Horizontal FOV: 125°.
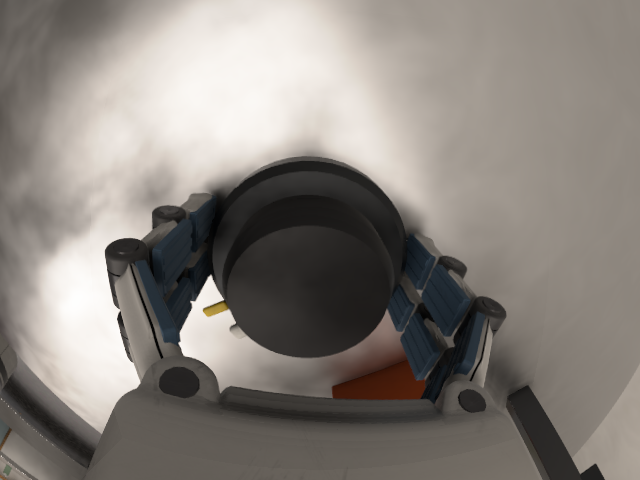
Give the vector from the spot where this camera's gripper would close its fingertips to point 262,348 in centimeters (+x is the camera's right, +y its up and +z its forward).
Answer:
(-3.4, -6.4, 4.1)

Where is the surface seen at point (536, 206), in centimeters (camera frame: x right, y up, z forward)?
(14.2, 2.2, 15.5)

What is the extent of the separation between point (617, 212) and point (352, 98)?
0.825ft

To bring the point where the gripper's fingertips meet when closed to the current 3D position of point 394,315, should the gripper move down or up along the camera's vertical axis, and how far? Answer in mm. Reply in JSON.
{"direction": "down", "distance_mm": 30}

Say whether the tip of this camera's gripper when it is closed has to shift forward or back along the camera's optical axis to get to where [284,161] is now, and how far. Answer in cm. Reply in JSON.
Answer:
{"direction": "back", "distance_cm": 1.8}

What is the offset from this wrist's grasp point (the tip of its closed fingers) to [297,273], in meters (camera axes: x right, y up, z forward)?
(-0.002, -0.001, -0.041)

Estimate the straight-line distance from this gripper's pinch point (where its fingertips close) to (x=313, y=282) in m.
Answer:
0.040

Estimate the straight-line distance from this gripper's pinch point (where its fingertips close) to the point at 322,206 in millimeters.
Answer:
44

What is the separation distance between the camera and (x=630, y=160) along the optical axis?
140 millimetres

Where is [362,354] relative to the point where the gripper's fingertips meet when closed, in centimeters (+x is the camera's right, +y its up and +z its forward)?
(3.7, -7.1, 4.9)

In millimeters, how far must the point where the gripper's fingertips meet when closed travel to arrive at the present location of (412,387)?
119

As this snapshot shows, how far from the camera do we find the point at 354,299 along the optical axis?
0.114m

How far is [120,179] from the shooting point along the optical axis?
0.135 meters

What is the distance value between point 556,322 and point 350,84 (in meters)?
0.271

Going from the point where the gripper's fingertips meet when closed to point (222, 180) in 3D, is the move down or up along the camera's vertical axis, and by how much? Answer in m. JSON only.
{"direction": "up", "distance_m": 0.041}

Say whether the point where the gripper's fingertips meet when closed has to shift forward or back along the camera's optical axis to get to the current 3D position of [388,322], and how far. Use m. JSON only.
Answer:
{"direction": "forward", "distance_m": 0.037}

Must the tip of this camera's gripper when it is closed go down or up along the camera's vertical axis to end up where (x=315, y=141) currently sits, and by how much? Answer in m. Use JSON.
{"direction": "up", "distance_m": 0.059}

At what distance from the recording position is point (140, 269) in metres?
0.072

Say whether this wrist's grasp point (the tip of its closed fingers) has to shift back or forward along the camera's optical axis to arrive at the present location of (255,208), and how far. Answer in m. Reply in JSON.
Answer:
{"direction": "back", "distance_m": 0.020}

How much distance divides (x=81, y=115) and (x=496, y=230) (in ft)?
0.849
